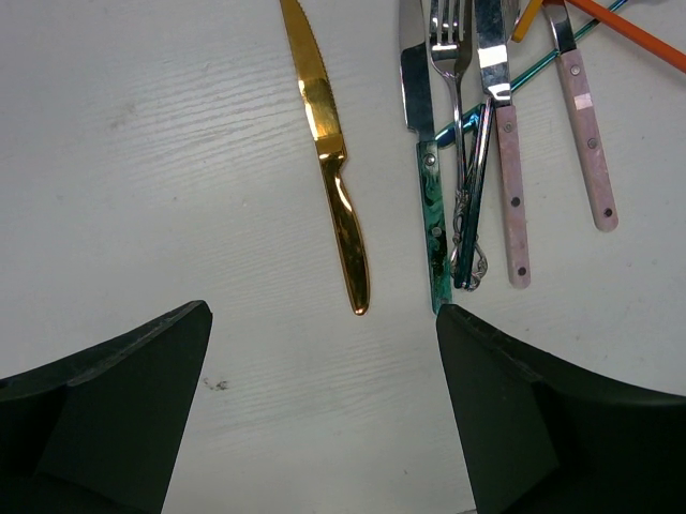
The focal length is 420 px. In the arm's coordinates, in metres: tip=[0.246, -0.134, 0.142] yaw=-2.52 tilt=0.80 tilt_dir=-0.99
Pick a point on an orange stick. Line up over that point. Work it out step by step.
Orange stick: at (615, 21)
Spot straight below the gripper: (324, 273)
Offset right in the image ≈ 0.174 m
Offset up in the image ≈ 0.154 m
Image right, in the arm's axes = (cos(yaw), sin(yaw)) = (cos(-2.52), sin(-2.52)) = (-0.813, -0.582)
Image up, in the arm's axes = (-sin(yaw), cos(yaw)) = (0.582, -0.813)
Move = offset right × image right + offset up × image up = 0.174 × (-0.813, -0.582) + 0.154 × (0.582, -0.813) = (-0.052, -0.226) m
Goal = tip + move = (0.246, -0.134) + (-0.052, -0.226) = (0.194, -0.360) m
Distance to move = √((-0.052)² + (-0.226)²) = 0.232 m
Lined up already (within 0.02 m)? 0.232 ≥ 0.02, so no
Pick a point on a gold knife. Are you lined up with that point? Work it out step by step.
Gold knife: at (313, 80)
Spot straight below the gripper: (324, 273)
Offset right in the image ≈ -0.007 m
Offset up in the image ≈ 0.122 m
Image right, in the arm's axes = (cos(yaw), sin(yaw)) = (cos(-2.52), sin(-2.52)) = (-0.813, -0.582)
Image up, in the arm's axes = (-sin(yaw), cos(yaw)) = (0.582, -0.813)
Move = offset right × image right + offset up × image up = -0.007 × (-0.813, -0.582) + 0.122 × (0.582, -0.813) = (0.077, -0.095) m
Goal = tip + move = (0.246, -0.134) + (0.077, -0.095) = (0.323, -0.229) m
Distance to move = √(0.077² + (-0.095)²) = 0.122 m
Lined up (within 0.02 m)? 0.122 ≥ 0.02, so no
